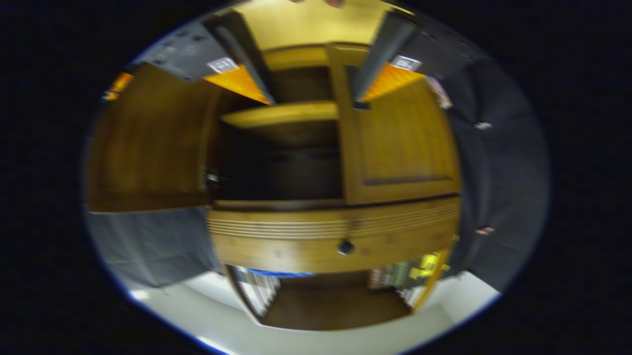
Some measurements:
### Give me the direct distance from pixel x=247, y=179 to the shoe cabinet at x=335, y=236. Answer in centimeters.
34.2 cm

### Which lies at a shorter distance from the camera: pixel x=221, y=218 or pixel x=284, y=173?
pixel x=221, y=218

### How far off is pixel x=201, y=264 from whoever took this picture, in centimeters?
78.1 cm

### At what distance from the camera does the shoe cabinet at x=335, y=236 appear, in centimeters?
26.7 cm

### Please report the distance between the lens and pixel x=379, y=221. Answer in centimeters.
26.4 cm

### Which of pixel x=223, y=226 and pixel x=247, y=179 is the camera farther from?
pixel x=247, y=179

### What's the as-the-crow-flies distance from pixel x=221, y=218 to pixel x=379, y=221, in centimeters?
31.0 cm

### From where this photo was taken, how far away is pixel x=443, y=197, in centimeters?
25.9 cm

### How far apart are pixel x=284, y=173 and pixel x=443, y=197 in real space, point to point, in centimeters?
58.1 cm

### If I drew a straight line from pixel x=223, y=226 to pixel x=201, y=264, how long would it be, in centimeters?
112.9 cm

